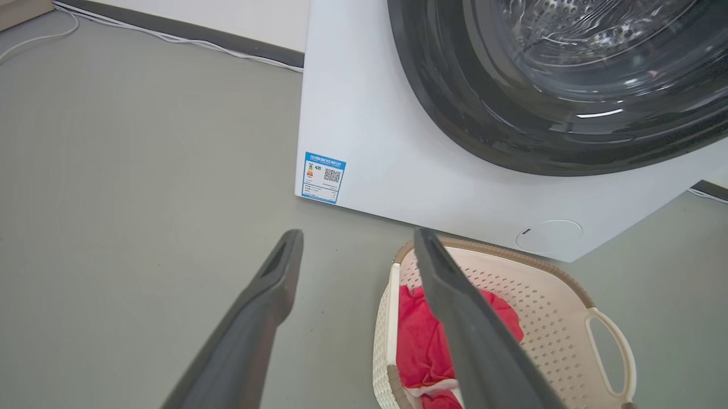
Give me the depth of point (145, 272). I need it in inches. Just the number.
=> 15.9
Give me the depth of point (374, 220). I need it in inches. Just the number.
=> 22.8
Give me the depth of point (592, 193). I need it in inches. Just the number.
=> 17.9
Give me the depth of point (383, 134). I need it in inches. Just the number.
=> 16.9
